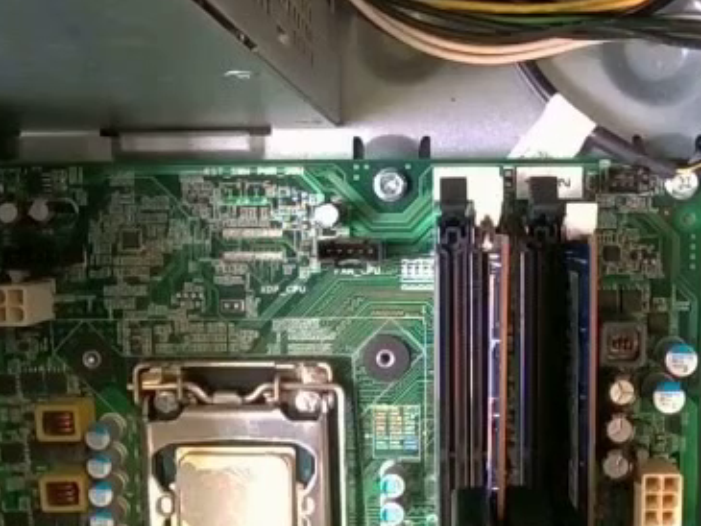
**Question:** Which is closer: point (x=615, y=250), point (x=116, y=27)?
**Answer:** point (x=116, y=27)

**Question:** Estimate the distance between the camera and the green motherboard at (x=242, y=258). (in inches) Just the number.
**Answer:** 7.7

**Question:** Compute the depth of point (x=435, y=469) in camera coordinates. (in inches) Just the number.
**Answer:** 7.5

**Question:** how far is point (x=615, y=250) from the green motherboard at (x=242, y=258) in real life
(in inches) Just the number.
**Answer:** 3.7

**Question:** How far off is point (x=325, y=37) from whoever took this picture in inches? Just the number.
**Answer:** 6.9

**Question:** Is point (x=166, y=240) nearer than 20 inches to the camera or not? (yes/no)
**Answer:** Yes.

